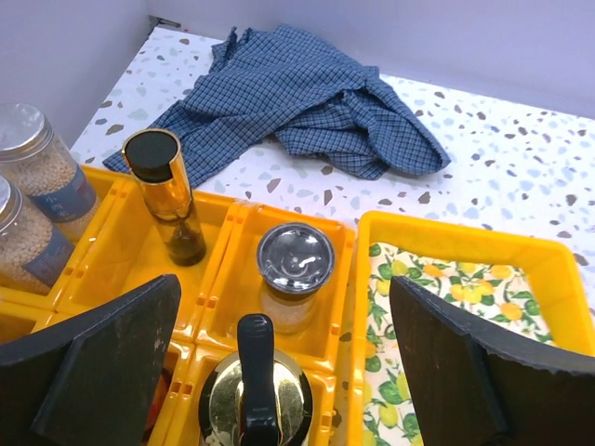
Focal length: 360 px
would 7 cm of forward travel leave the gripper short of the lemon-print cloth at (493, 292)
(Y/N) Y
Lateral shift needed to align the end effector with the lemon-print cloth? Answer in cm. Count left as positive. -22.7
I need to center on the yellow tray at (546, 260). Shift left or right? right
